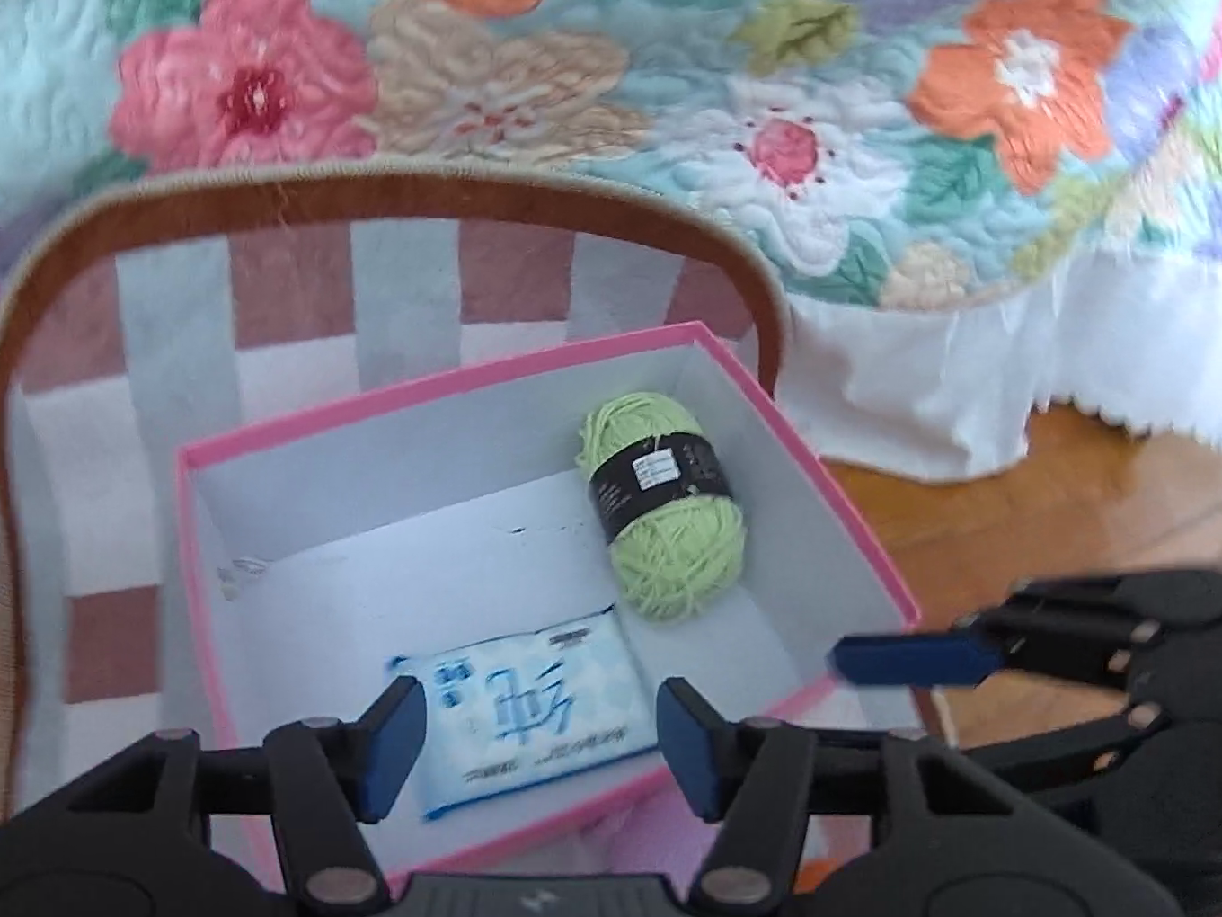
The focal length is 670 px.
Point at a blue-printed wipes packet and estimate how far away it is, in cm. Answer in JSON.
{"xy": [527, 699], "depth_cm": 33.0}
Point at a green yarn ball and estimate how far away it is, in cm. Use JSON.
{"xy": [670, 514], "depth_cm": 33.2}
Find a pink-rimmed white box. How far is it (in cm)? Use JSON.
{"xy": [779, 429], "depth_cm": 32.8}
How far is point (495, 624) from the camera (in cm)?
36.8
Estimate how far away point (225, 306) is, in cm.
33.0
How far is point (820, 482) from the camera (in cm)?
31.1
